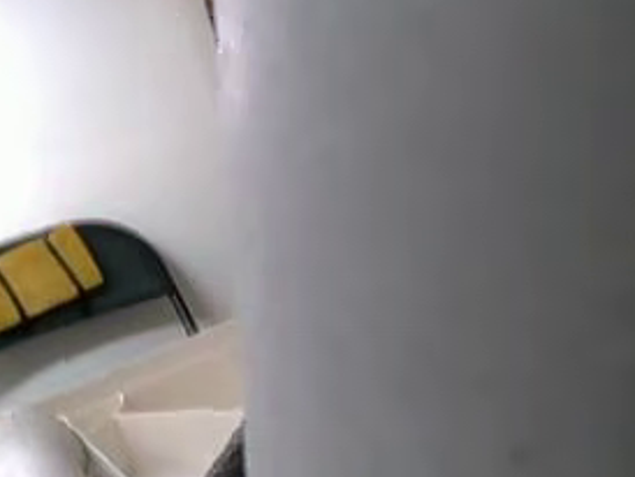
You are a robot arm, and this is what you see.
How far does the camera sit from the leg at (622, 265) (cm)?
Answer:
around 5.2 cm
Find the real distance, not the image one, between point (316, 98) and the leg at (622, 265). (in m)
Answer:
around 0.020 m
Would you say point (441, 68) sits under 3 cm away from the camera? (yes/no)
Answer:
no
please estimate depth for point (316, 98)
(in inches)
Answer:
around 2.2 in
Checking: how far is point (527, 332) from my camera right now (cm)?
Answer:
around 5.4 cm
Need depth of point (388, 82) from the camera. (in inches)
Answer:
around 2.1 in
